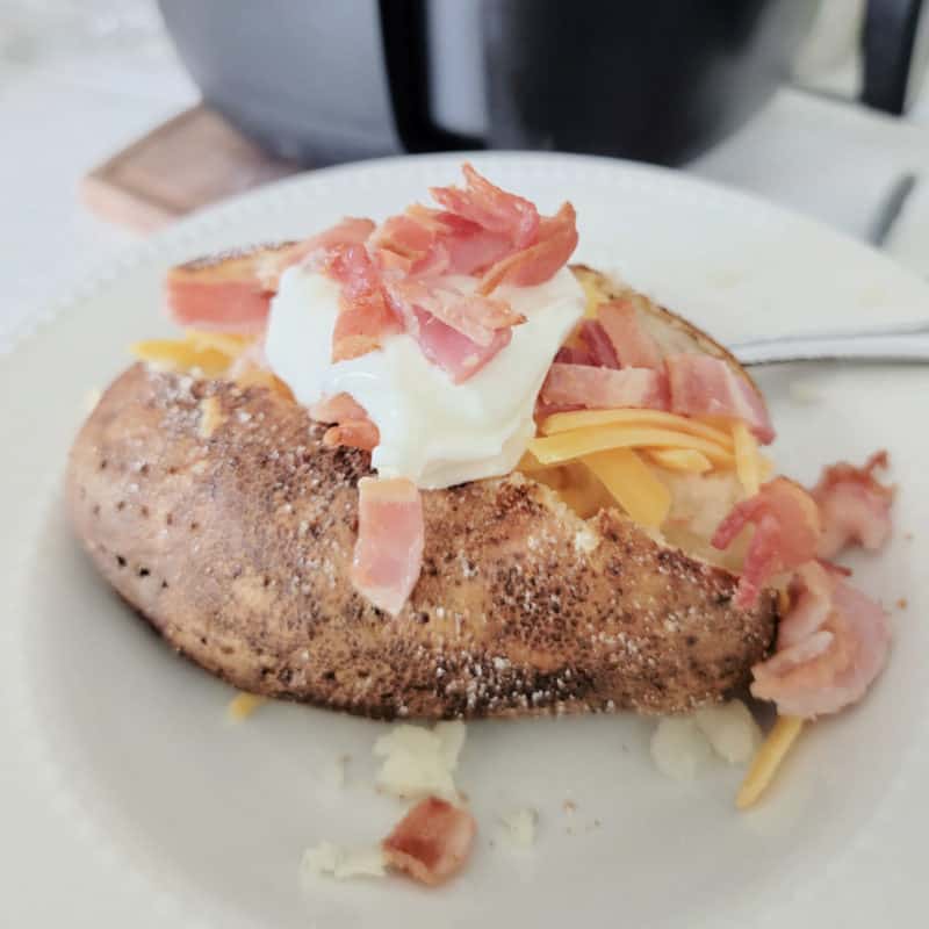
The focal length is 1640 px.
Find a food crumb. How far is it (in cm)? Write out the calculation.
Pixel: (343, 862)
Opposite edges: (302, 861), (386, 863)
Size in the image = sqrt((386 - 302)**2 + (863 - 861)**2) = 84 px
Physical size ~ 1.4 cm
Depth = focal length * physical size / size in the image = 1640 * 1.4 / 84 = 27.3 cm
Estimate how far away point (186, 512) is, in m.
0.28
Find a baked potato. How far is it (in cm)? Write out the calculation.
Pixel: (473, 604)
Opposite edges: (66, 488), (763, 656)
Size in the image = sqrt((763 - 66)**2 + (656 - 488)**2) = 717 px
Physical size ~ 12.0 cm
Depth = focal length * physical size / size in the image = 1640 * 12.0 / 717 = 27.4 cm
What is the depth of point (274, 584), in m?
0.28
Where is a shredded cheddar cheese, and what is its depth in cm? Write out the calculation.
Pixel: (621, 439)
Opposite edges: (531, 444), (731, 453)
Size in the image = sqrt((731 - 531)**2 + (453 - 444)**2) = 200 px
Physical size ~ 3.3 cm
Depth = focal length * physical size / size in the image = 1640 * 3.3 / 200 = 27.1 cm
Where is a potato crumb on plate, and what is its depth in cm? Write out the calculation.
Pixel: (419, 760)
Opposite edges: (377, 776), (463, 742)
Size in the image = sqrt((463 - 377)**2 + (776 - 742)**2) = 92 px
Physical size ~ 1.6 cm
Depth = focal length * physical size / size in the image = 1640 * 1.6 / 92 = 28.5 cm
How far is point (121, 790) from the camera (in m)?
0.28
